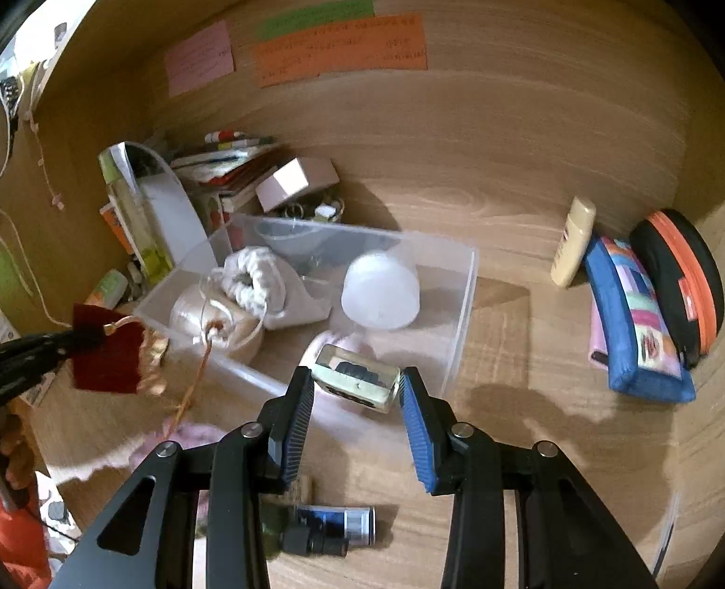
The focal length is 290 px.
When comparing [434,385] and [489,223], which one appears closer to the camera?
[434,385]

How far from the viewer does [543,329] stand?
23.8cm

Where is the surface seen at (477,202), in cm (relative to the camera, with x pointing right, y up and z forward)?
(13.2, 10.6, 30.2)

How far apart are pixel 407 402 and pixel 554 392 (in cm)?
17.3

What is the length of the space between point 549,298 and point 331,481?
10.73 inches

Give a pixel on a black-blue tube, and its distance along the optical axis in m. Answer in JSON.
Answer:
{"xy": [330, 533], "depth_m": 0.124}

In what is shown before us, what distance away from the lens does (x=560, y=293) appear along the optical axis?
0.879ft

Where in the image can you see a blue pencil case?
[634,321]

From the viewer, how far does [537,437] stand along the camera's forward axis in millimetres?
168

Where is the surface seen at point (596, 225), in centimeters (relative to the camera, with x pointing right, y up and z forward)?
(27.2, 8.3, 24.8)

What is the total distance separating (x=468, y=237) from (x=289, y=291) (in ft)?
0.744

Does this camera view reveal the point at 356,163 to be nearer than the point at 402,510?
No

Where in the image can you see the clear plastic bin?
[462,293]

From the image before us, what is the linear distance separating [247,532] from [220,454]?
1.03 inches

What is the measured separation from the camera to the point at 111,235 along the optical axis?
33.3 cm

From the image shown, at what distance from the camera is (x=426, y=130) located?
0.268m

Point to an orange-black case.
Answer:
(681, 279)

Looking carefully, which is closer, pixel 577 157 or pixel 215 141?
pixel 577 157

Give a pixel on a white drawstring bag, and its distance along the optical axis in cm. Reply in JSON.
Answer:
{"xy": [265, 285], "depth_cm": 21.2}

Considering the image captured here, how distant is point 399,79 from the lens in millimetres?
237

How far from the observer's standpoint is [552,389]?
194 millimetres

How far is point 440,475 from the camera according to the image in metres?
0.061

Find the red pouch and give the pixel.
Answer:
[106,356]
